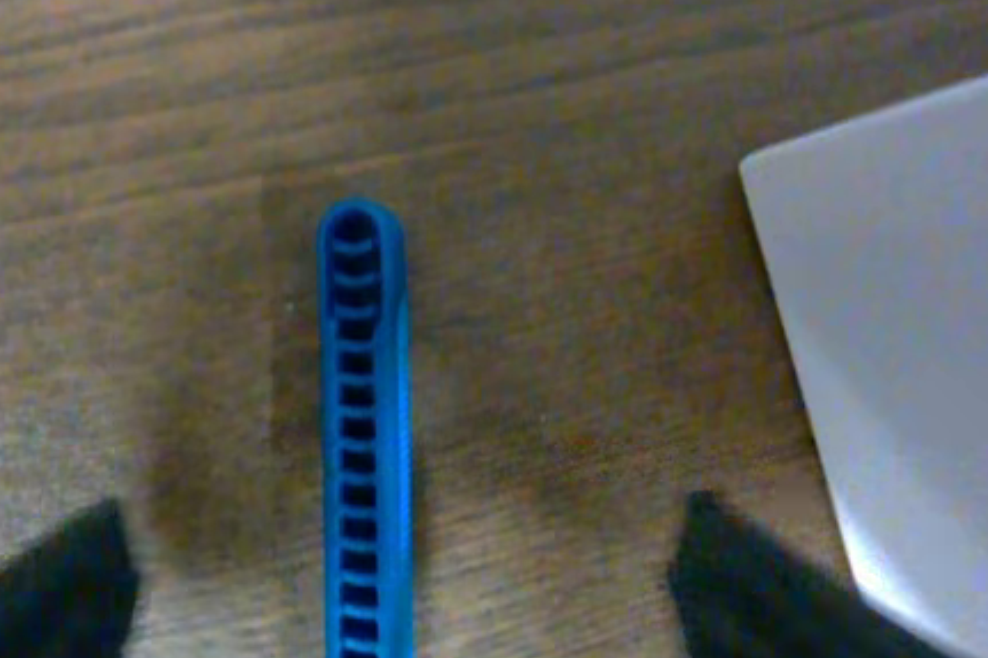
Sideways adjustment for the blue toothbrush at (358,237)?
Answer:
0.6 cm left.
What's the forward offset of the blue toothbrush from the fingertips along the tool axis?
1) 0.7 cm 2) 1.3 cm 3) 2.6 cm 4) 5.1 cm
Answer:
3
What's the image-vertical offset of the blue toothbrush from the gripper's line in the wrist camera?
1) 3.0 cm down 2) 3.0 cm up
Answer:
2
